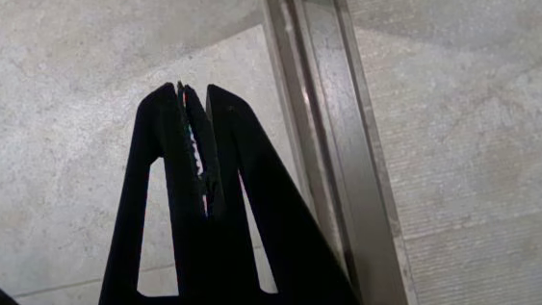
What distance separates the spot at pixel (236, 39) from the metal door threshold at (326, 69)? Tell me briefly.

Close to 0.103 m.

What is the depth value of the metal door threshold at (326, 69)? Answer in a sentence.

The metal door threshold at (326, 69) sits about 0.562 m away.

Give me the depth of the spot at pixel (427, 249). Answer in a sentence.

It's 0.612 m away.

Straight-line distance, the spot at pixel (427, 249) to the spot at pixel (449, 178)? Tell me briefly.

approx 0.068 m

